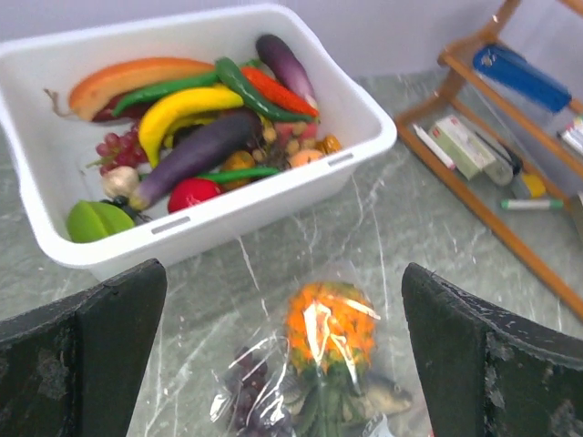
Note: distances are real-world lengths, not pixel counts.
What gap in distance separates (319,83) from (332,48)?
0.523ft

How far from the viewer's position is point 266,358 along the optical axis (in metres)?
0.468

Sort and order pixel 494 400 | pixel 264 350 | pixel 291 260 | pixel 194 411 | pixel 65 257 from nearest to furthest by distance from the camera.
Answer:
pixel 494 400 < pixel 65 257 < pixel 194 411 < pixel 264 350 < pixel 291 260

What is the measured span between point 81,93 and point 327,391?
0.480 metres

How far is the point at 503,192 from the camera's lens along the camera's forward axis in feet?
2.229

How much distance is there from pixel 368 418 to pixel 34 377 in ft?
1.312

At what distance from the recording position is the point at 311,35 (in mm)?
587

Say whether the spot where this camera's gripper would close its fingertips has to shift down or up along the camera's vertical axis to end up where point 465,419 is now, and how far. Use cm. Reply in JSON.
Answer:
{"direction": "down", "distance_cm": 2.9}

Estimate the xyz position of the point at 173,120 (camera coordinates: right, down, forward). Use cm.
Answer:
(-15.9, -13.2, 53.3)

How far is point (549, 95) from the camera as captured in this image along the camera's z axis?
0.578m

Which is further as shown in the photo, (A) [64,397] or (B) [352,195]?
(B) [352,195]

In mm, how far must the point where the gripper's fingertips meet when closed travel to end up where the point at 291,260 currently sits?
397

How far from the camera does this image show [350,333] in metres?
0.393

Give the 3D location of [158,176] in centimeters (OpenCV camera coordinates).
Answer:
(-16.8, -5.4, 50.3)

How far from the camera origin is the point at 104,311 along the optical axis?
0.102 meters

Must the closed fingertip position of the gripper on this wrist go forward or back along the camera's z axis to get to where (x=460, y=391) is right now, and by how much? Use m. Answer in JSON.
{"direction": "back", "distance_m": 0.056}

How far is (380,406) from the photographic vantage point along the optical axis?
430 mm

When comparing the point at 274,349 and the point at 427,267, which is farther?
the point at 427,267

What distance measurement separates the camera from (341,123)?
23.09 inches

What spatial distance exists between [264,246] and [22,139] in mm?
304

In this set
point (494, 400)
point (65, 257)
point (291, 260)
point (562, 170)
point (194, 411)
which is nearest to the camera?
point (494, 400)

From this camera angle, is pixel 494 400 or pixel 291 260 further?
pixel 291 260

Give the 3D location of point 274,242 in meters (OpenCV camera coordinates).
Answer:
(-0.023, 0.034, 0.555)

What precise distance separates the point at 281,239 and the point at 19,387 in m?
0.489

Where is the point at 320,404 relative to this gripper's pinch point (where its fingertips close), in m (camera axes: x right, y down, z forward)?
(0.031, 0.160, 0.223)

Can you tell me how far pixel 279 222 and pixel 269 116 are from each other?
15.9cm

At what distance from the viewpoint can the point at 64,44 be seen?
1.590 ft
